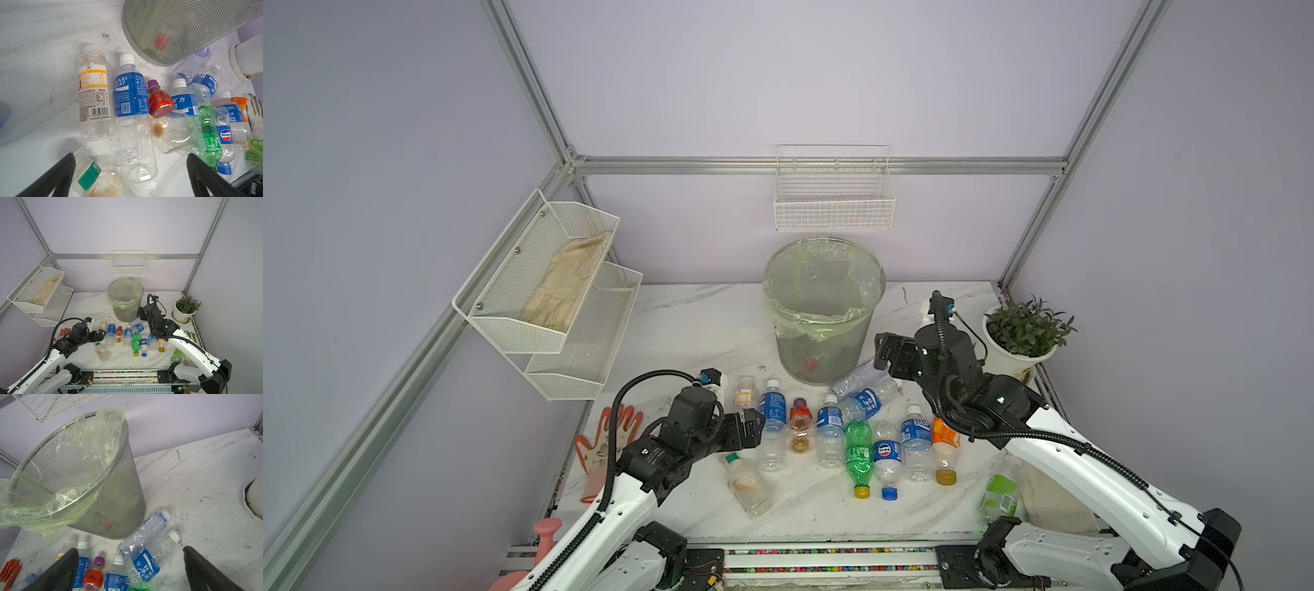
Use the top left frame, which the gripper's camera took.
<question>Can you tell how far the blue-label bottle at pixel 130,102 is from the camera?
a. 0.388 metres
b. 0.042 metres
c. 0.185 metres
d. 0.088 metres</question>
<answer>c. 0.185 metres</answer>
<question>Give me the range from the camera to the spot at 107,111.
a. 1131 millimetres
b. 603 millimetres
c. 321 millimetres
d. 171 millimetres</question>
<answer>d. 171 millimetres</answer>
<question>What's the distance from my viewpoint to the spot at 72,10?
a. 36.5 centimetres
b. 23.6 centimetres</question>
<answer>b. 23.6 centimetres</answer>
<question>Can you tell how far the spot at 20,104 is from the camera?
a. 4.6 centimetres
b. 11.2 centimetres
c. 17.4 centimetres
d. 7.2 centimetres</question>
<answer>c. 17.4 centimetres</answer>
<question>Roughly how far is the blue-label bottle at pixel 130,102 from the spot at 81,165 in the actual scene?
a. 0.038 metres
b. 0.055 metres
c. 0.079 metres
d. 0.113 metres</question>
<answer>d. 0.113 metres</answer>
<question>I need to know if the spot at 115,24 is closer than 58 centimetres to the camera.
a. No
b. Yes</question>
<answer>b. Yes</answer>
